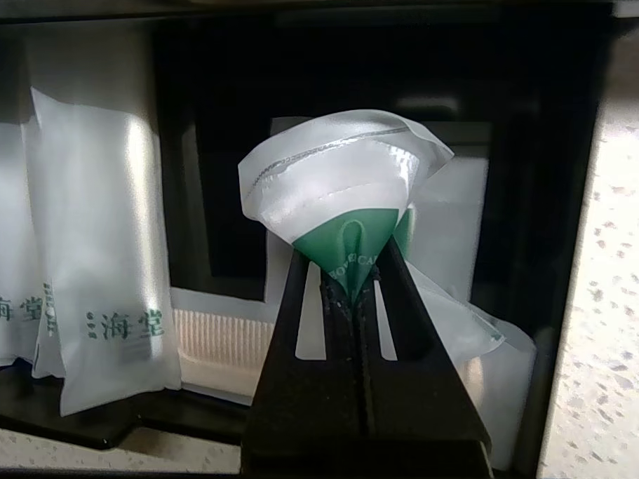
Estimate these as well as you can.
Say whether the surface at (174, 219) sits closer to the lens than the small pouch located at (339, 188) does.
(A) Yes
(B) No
(B) No
